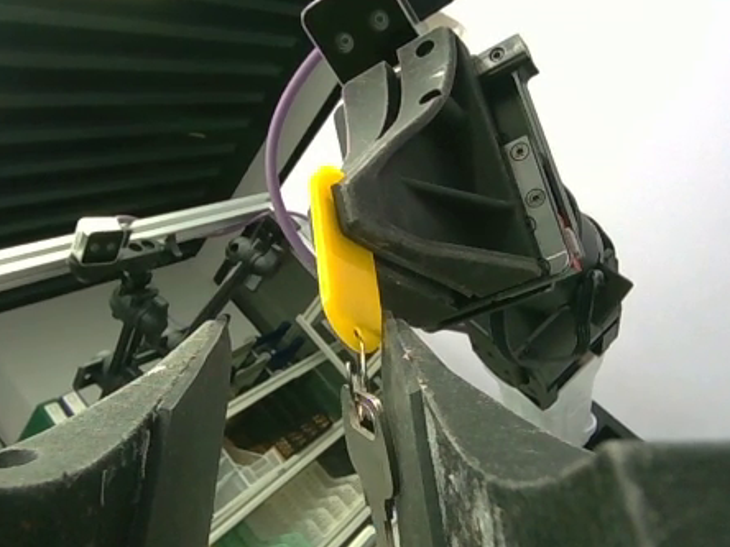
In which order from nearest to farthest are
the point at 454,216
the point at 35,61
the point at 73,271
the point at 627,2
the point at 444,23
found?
the point at 454,216 < the point at 444,23 < the point at 73,271 < the point at 627,2 < the point at 35,61

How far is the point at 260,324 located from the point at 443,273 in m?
3.326

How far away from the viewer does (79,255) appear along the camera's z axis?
0.622 meters

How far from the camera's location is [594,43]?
0.720 m

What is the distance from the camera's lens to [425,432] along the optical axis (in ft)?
0.294

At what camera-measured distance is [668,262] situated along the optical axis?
73.6 cm

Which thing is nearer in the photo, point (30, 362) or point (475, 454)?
point (475, 454)

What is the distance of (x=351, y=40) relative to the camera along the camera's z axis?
0.274m

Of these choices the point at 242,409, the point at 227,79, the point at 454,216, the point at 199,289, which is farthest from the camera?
the point at 199,289

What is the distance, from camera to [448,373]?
0.357 ft

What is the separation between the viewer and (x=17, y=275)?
651mm

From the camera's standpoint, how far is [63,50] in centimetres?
209.6

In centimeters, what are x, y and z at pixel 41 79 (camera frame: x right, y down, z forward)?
(-111.4, -66.8, 213.5)

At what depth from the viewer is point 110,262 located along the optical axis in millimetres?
661

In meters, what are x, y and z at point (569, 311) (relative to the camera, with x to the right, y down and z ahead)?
(0.102, 0.019, 0.330)

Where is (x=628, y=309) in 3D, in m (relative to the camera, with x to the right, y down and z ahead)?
(0.309, 0.042, 0.773)

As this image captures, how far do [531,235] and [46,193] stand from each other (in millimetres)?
2745

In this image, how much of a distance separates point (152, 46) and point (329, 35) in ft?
7.793

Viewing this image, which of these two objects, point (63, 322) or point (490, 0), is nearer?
point (490, 0)

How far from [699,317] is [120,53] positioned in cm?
217.5

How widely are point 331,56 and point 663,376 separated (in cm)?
64.6

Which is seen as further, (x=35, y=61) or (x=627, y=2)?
(x=35, y=61)
